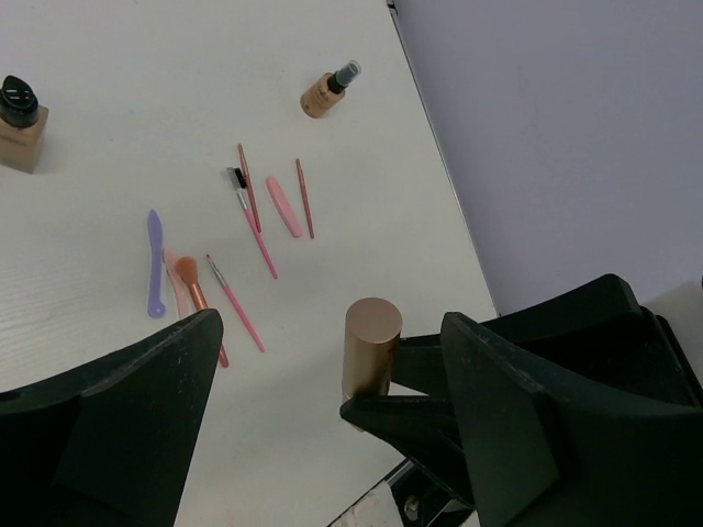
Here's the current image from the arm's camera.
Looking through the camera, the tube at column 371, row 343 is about 5.8 inches away.
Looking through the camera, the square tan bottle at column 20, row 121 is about 11.7 inches away.
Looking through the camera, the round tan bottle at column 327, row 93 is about 20.9 inches away.
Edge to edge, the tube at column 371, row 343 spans 0.7 inches.
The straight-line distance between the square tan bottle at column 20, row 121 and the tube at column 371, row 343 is 12.2 inches.
